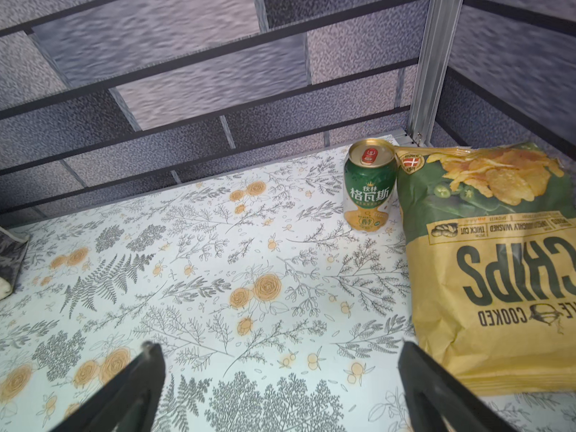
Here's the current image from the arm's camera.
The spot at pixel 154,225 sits 18.1 in from the camera.
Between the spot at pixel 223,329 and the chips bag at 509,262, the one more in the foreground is the chips bag at 509,262.
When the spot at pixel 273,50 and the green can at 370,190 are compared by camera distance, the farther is the spot at pixel 273,50.
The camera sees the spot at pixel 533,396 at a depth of 8.9 in.
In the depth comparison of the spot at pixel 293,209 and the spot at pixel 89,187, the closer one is the spot at pixel 293,209.
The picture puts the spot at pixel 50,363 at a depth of 12.5 in.
